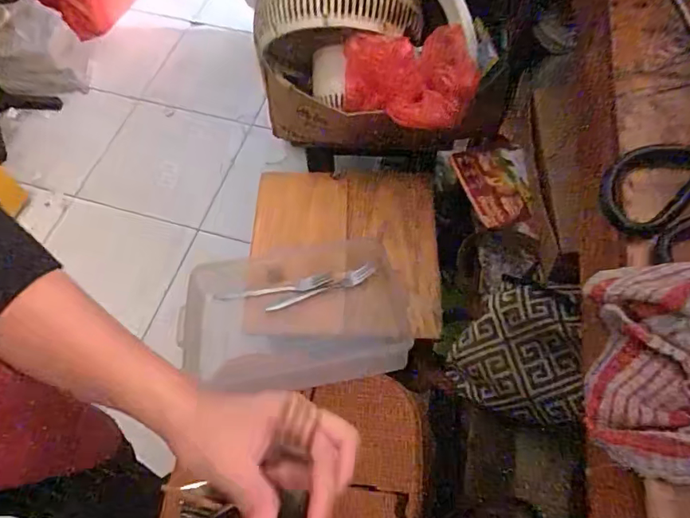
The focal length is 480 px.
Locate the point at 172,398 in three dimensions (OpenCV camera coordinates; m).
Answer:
(-0.108, 0.087, 0.299)

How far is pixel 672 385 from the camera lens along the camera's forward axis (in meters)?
0.23

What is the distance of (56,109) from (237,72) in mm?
585

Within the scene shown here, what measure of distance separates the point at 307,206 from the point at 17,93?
4.247ft

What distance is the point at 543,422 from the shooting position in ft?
1.83

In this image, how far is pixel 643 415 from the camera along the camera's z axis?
0.23 metres

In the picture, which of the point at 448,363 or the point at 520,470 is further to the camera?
the point at 448,363

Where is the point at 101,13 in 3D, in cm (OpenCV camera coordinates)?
(-81.6, -82.4, 160.0)

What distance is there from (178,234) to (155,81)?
0.56 m

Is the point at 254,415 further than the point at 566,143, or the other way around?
the point at 566,143

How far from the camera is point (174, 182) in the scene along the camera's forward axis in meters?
1.63

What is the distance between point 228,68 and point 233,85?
0.07 meters

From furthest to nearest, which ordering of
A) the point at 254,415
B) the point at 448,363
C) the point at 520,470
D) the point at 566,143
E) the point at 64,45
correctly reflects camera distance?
1. the point at 64,45
2. the point at 566,143
3. the point at 448,363
4. the point at 520,470
5. the point at 254,415

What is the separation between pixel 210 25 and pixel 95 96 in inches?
18.64

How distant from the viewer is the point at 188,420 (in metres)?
0.29

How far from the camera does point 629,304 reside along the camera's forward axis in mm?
244

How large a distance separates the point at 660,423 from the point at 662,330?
45 millimetres

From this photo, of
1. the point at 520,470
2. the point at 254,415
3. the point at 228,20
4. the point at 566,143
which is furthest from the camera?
the point at 228,20

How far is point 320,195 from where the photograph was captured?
2.412ft

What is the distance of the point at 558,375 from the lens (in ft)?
1.83

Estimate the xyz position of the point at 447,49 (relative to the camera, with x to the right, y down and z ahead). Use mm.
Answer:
(133, -273, 620)

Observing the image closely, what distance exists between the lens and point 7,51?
141.1 centimetres

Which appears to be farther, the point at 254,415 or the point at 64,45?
the point at 64,45
